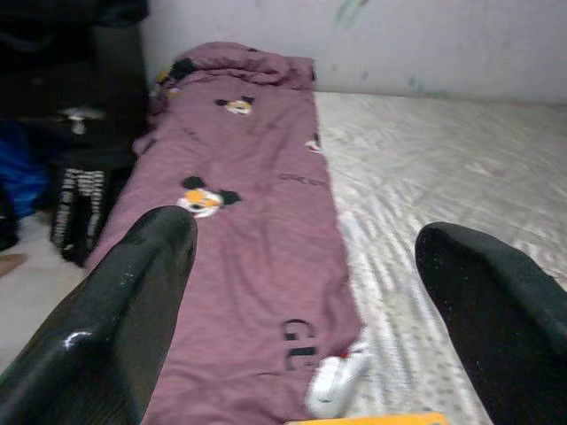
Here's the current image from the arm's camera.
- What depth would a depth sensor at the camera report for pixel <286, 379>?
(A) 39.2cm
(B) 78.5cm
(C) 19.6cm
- A
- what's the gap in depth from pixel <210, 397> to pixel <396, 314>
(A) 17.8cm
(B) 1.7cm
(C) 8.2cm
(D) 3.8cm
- A
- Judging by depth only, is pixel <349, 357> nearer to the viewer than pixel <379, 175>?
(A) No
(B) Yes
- B
